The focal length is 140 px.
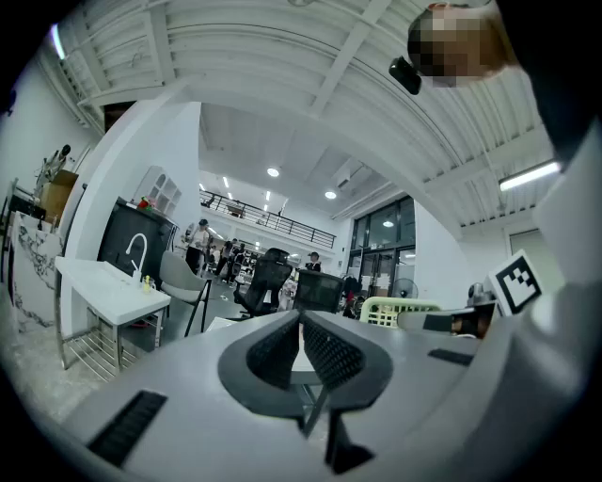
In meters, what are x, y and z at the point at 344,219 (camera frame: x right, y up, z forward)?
(2.346, 1.147, 7.264)

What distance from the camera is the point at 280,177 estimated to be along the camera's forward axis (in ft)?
21.923

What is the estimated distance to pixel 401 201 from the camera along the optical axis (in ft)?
15.864

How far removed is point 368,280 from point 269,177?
6.472 m

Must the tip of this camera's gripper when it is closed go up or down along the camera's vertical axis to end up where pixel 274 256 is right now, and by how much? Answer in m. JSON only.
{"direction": "down", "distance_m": 0.129}

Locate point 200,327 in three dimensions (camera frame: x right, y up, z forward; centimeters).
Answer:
(-115.7, -99.9, 131.2)

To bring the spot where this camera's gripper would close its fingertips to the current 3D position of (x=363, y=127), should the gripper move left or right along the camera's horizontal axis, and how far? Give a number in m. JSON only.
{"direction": "right", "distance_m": 0.707}

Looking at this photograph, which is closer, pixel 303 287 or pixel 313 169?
pixel 303 287

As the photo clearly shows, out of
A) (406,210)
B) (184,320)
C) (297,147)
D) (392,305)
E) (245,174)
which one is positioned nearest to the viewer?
(392,305)

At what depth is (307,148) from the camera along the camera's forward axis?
198.49 inches

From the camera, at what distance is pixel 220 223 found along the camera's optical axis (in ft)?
19.799

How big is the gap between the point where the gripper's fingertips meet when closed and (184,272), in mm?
1273

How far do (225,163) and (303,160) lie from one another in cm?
394.3

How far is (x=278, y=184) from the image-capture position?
696.2cm

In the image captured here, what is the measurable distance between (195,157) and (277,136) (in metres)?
3.337

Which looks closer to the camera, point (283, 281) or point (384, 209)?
point (283, 281)

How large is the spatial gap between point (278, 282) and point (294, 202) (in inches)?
245.63

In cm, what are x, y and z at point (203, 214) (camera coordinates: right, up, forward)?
(-440.1, 125.1, 571.5)

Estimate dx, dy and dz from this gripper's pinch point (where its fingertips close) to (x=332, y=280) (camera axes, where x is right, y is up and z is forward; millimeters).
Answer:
(320, -338, 1287)

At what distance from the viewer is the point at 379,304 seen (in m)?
0.186

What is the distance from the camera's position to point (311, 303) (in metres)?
1.470

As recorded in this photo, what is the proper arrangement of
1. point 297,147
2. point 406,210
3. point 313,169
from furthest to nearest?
1. point 313,169
2. point 297,147
3. point 406,210

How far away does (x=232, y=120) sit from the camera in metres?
4.109

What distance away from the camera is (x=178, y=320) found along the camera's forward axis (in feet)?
3.953

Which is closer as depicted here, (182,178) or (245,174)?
(182,178)

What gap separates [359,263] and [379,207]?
2.565 metres

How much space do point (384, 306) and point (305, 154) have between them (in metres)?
6.343
